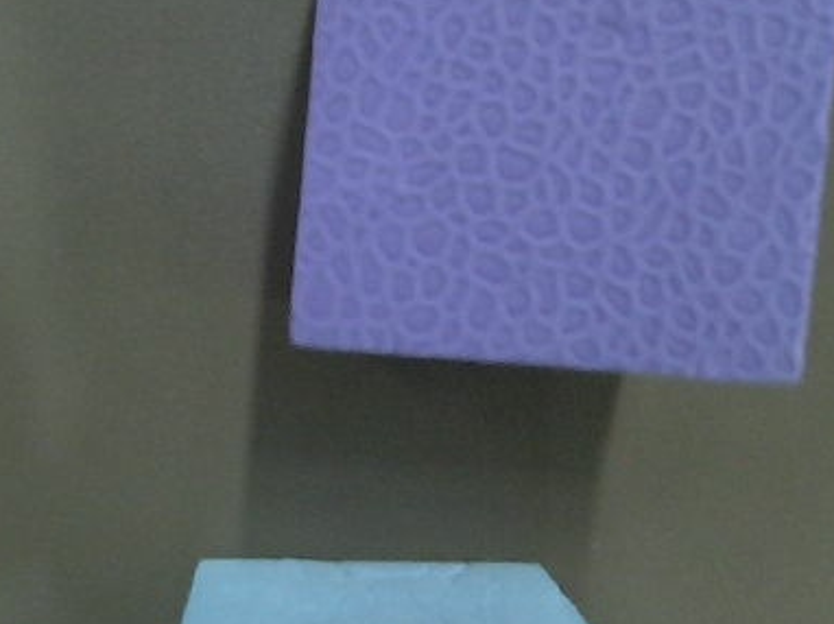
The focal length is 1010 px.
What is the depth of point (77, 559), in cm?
18.1
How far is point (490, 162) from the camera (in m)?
0.116
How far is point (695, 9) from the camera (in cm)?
11.5
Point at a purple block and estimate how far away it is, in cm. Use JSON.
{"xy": [579, 38], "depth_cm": 11.5}
